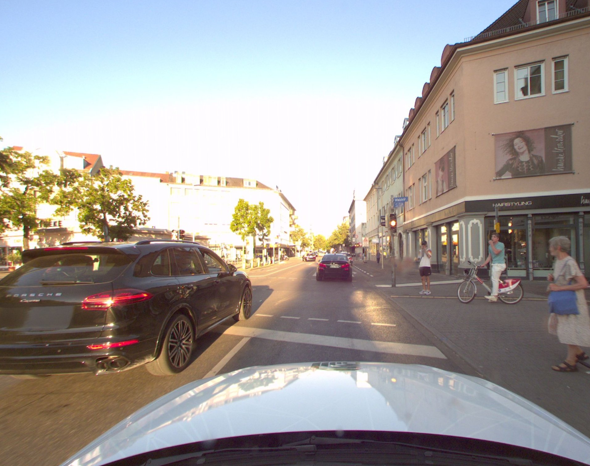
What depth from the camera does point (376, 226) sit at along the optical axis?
43203 millimetres

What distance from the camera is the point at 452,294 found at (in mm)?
9236

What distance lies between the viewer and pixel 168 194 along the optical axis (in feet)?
224

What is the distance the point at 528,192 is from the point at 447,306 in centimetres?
897

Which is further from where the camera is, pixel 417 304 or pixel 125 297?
pixel 417 304

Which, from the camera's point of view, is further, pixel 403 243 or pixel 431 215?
pixel 403 243

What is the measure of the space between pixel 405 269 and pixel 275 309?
17.1m

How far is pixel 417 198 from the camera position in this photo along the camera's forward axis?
21936mm

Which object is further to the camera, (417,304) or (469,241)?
(469,241)

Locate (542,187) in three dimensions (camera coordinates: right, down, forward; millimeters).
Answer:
(10993, -2007, 12165)

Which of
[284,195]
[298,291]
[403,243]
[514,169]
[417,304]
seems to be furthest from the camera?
[284,195]

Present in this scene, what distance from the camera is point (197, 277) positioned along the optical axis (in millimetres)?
4655

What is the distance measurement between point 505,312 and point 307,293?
6226mm

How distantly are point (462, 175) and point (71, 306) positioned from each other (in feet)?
50.7

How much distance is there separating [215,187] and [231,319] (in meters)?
67.8

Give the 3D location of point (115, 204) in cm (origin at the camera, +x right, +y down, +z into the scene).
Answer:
(-1259, -189, 2339)

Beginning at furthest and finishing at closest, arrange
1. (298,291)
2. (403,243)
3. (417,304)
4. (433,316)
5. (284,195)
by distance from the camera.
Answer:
(284,195) > (403,243) > (298,291) > (417,304) > (433,316)

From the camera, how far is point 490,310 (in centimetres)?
665

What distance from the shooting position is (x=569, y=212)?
11.8m

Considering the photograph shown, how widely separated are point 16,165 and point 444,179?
62.2 feet

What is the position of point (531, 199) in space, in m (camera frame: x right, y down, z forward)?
(10.56, -1.50, 12.25)

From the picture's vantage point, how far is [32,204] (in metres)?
28.1

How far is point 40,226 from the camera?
2833cm
